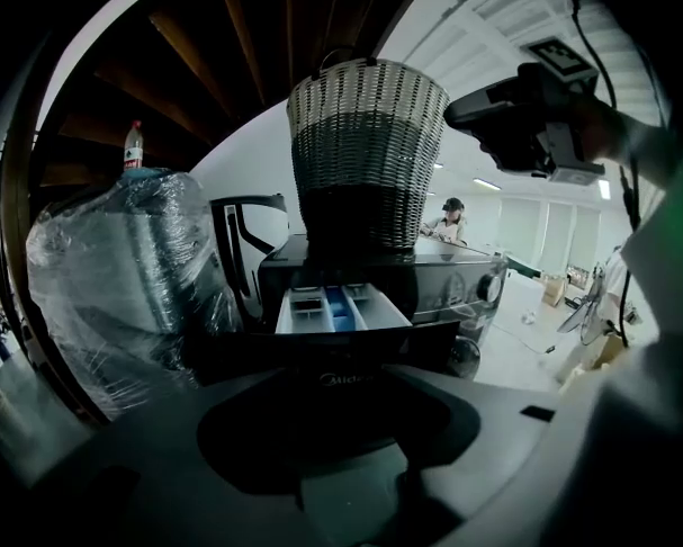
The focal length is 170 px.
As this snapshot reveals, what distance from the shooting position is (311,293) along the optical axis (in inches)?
10.75

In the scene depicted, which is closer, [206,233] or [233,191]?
[206,233]

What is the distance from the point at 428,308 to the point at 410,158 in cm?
32.5

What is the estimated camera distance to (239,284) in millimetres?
1099

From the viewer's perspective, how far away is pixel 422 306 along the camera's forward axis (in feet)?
0.992

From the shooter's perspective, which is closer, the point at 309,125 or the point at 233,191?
the point at 309,125

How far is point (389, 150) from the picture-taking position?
0.994ft

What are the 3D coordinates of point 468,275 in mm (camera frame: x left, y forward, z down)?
(-268, 311, 2)

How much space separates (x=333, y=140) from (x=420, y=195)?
239 millimetres

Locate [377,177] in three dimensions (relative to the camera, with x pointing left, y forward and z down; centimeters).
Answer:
(-7.4, 32.4, -20.0)

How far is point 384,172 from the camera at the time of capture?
1.056 ft

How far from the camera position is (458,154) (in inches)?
116.75

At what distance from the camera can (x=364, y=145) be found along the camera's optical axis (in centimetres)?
29.8

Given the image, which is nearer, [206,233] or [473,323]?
[473,323]

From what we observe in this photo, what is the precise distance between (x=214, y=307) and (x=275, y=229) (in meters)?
0.744

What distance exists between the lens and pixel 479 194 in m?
4.326

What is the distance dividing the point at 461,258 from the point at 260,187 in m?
1.698
